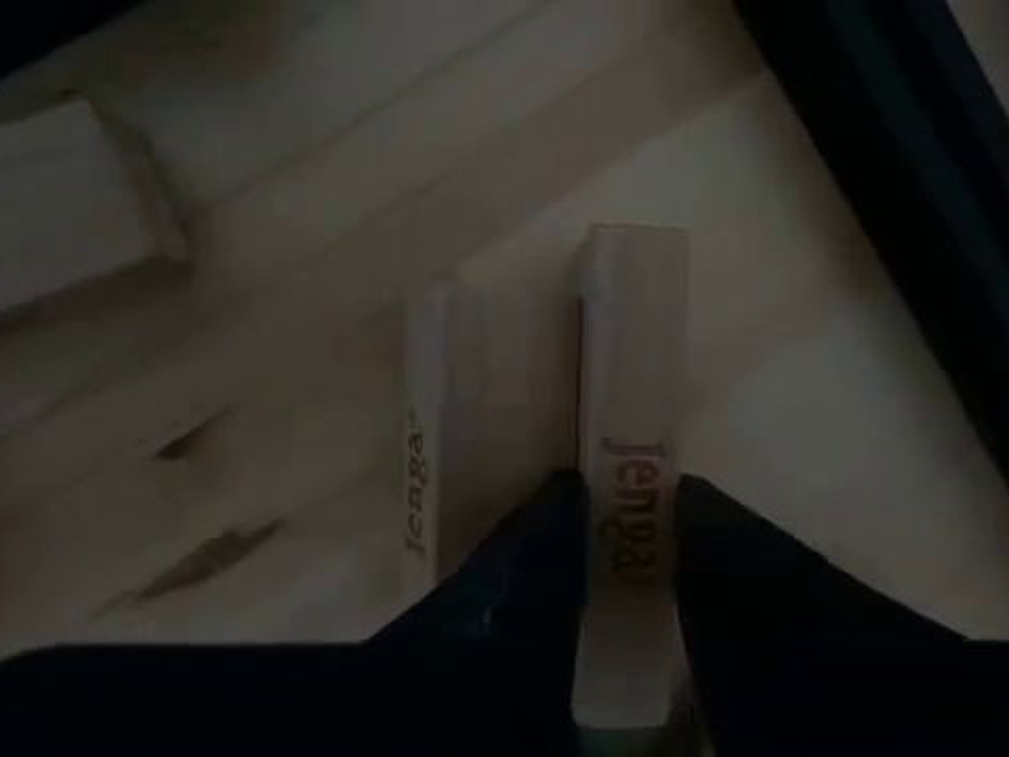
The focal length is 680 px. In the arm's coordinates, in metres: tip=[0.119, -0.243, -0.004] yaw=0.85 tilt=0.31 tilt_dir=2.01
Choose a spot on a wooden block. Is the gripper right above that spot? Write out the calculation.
Wooden block: pixel (28, 209)
Going straight down, the gripper lands at: (631, 497)
Offset right in the image ≈ -0.084 m
Offset up in the image ≈ 0.043 m
Image right, in the arm's axes = (cos(yaw), sin(yaw)) = (cos(0.85), sin(0.85)) = (0.660, 0.751)
Image up, in the arm's axes = (-sin(yaw), cos(yaw)) = (-0.751, 0.660)
Move = offset right × image right + offset up × image up = -0.084 × (0.660, 0.751) + 0.043 × (-0.751, 0.660) = (-0.088, -0.035) m
Goal = tip + move = (0.119, -0.243) + (-0.088, -0.035) = (0.031, -0.278) m
Distance to move = √((-0.088)² + (-0.035)²) = 0.095 m
Lined up (within 0.02 m)? 0.095 ≥ 0.02, so no
